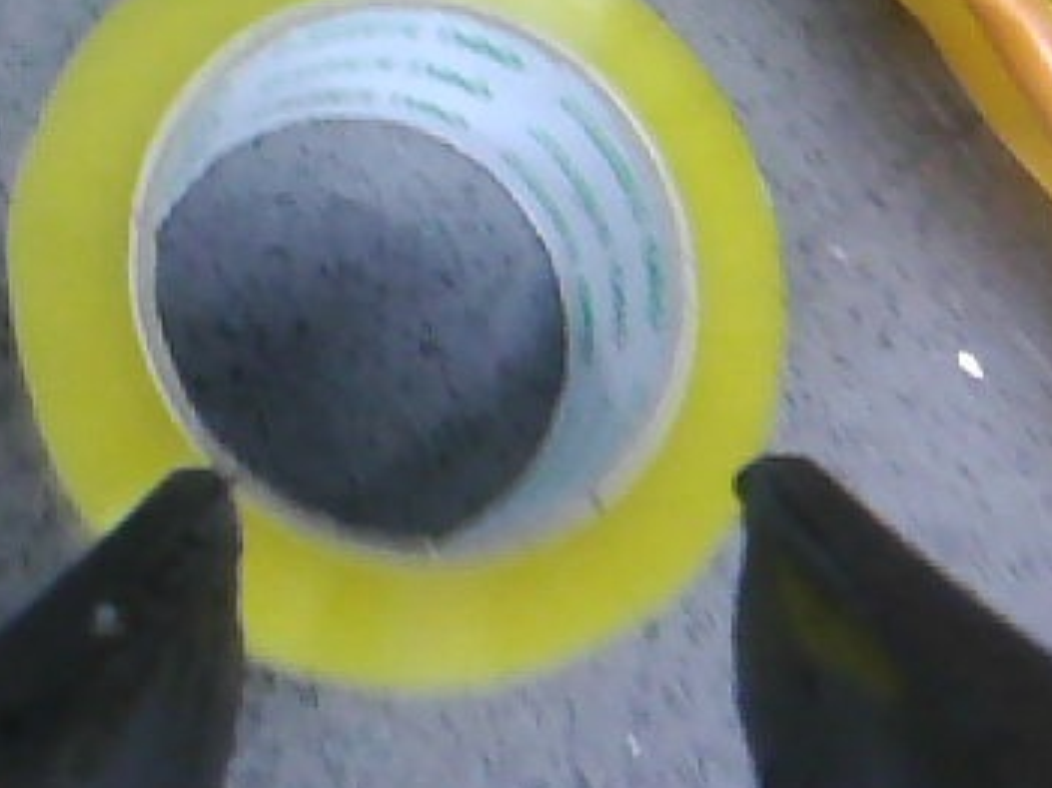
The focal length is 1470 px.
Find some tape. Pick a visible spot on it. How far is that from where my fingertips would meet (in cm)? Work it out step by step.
Where the fingertips would meet: pixel (485, 638), depth: about 11.6 cm
Tape: pixel (424, 16), depth: about 21.8 cm
Forward = object depth - fingertip depth = 21.8 - 11.6 = 10.2 cm
Right of the fingertips: about -0.9 cm
Down from the fingertips: about -6.3 cm
Distance = sqrt(forward^2 + right^2 + down^2) = sqrt(10.2^2 + (-0.9)^2 + (-6.3)^2) = 12.0 cm
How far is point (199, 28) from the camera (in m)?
0.20
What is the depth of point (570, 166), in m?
0.24
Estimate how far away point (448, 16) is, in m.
0.22
